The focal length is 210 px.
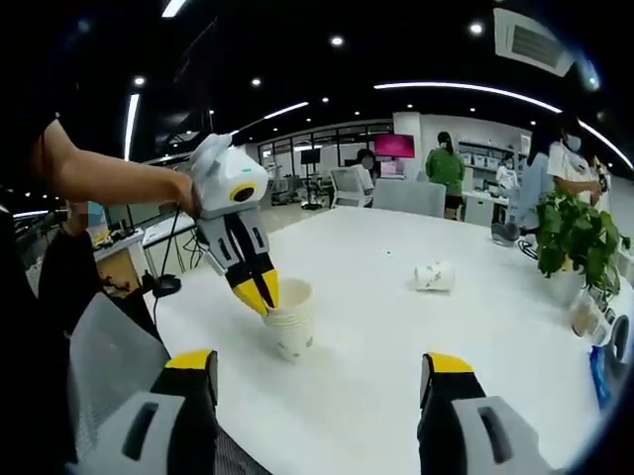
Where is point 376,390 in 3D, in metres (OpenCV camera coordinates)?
(0.077, 0.178, 0.225)

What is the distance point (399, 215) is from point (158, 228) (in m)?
1.149

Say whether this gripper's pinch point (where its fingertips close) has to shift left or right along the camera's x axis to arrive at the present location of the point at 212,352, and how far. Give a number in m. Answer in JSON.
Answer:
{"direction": "left", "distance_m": 0.072}

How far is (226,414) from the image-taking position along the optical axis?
0.632 feet

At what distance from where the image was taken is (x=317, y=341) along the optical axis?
1.051 feet

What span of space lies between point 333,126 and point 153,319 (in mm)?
6407

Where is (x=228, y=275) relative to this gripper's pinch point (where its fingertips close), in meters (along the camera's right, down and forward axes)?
(-0.110, -0.033, 0.087)

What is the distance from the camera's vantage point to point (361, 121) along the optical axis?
16.501 ft

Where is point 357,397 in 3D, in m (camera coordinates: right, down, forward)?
(0.050, 0.182, 0.219)

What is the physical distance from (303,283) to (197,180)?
186 mm

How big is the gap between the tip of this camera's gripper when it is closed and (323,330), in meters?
0.231

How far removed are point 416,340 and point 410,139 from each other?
3181 millimetres

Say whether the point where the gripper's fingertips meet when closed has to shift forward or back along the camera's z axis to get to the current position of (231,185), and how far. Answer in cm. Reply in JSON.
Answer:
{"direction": "forward", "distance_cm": 4.9}

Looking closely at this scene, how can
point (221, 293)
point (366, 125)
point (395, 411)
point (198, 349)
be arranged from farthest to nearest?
1. point (366, 125)
2. point (221, 293)
3. point (198, 349)
4. point (395, 411)

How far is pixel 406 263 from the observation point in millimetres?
547

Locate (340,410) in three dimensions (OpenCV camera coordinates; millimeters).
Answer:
(27, 190, 204)

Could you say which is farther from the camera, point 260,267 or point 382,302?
point 382,302

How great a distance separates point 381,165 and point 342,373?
3.205 metres

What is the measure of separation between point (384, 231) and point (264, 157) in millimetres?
6055

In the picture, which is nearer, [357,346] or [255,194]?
[255,194]

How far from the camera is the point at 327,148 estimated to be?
5611 mm

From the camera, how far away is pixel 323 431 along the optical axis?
0.177m

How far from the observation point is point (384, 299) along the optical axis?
1.343 feet

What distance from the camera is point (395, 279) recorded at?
0.477m

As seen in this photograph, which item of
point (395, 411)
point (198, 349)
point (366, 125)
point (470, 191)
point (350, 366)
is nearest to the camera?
point (395, 411)

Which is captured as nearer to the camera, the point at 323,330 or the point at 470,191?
the point at 323,330

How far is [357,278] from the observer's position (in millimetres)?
496
